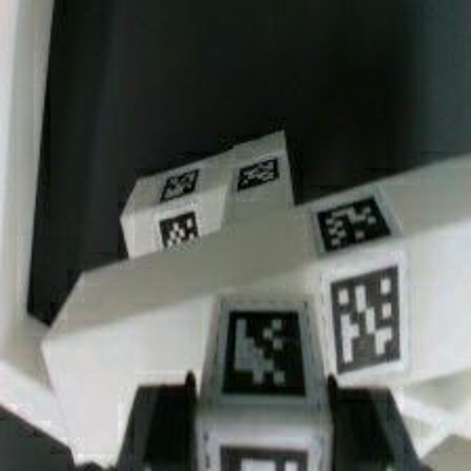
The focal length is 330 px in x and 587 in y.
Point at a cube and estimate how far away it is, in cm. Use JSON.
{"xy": [165, 209], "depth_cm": 17.8}
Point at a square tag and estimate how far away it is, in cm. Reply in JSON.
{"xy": [261, 173], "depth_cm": 17.1}
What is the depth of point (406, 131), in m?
0.188
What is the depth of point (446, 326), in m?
0.114
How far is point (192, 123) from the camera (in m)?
0.194
